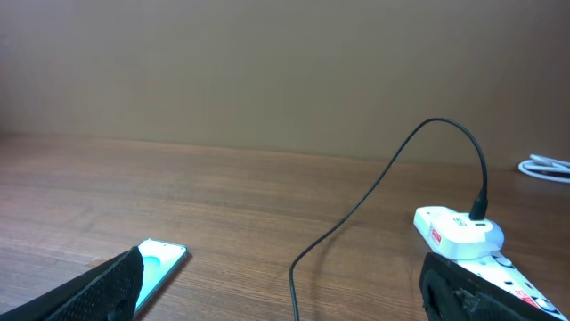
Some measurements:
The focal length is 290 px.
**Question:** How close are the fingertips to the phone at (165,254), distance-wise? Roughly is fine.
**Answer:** 30 centimeters

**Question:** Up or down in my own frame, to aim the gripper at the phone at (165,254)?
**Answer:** down

